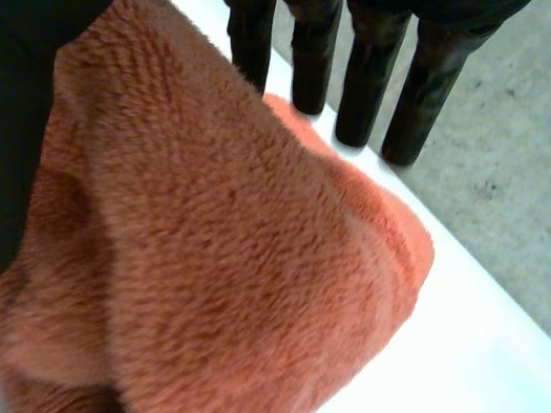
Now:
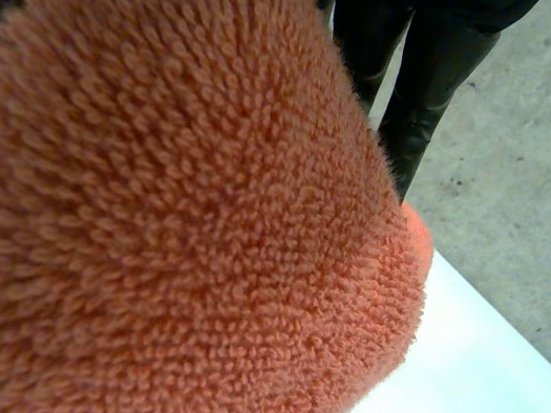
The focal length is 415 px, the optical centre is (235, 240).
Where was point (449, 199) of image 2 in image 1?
[483, 202]
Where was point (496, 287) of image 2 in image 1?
[525, 289]
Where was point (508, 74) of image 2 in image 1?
[548, 84]
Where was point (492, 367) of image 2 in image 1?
[513, 361]
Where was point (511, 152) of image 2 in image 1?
[547, 159]
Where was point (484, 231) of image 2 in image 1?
[515, 234]
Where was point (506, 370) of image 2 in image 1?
[527, 365]
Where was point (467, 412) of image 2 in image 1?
[485, 396]
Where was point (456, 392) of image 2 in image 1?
[476, 378]
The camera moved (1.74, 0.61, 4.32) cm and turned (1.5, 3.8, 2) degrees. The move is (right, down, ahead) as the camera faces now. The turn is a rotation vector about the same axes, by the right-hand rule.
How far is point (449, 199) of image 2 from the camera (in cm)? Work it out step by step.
In image 1: (483, 202)
Lens distortion: small
Without the rotation = (483, 202) rotated by (-1.5, -3.8, -2) degrees = (445, 206)
Parallax in y = 206 - 199 = 7 px, too small to triangulate
Estimated depth: about 52.1 cm
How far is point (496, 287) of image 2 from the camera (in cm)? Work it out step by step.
In image 1: (525, 289)
Lens distortion: small
Without the rotation = (525, 289) rotated by (-1.5, -3.8, -2) degrees = (488, 288)
Parallax in x = 488 - 496 = -8 px, too small to triangulate
Estimated depth: about 50.2 cm
